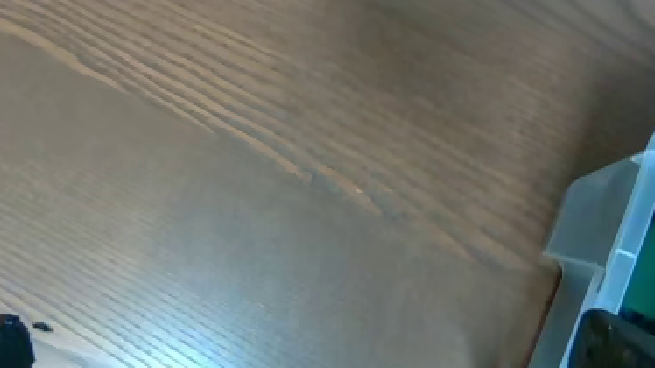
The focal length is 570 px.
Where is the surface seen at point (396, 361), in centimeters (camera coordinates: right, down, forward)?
(4.9, 12.8, 42.6)

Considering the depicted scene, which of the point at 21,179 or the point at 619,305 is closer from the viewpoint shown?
the point at 619,305

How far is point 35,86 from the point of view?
1.411 ft

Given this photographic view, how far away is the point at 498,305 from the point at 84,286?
1.005 ft

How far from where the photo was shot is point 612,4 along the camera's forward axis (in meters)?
0.461

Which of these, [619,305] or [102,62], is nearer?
[619,305]

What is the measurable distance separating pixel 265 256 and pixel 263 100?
0.119 metres

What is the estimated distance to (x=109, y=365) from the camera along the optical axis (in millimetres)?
414

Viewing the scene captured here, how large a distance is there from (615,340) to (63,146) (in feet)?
1.386

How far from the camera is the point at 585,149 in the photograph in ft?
1.472

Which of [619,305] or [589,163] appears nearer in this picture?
[619,305]

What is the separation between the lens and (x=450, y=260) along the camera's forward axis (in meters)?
0.435

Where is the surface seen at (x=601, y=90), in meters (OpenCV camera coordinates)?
(0.214, -0.074, 0.454)

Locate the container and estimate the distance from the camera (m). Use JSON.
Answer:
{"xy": [622, 232], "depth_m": 0.307}

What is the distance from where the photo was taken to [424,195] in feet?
1.439

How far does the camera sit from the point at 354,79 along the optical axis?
1.457 feet

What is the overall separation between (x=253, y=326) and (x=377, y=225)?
118 millimetres

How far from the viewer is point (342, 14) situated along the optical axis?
448mm
